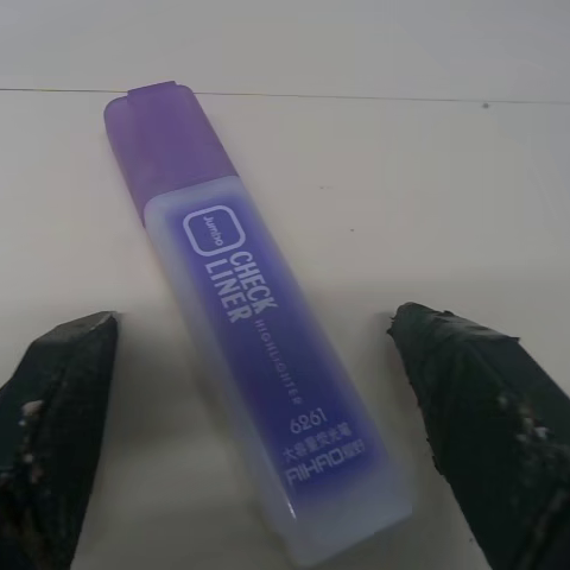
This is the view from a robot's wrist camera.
real length of the purple marker (cm) = 11
the purple marker depth (cm) = 8
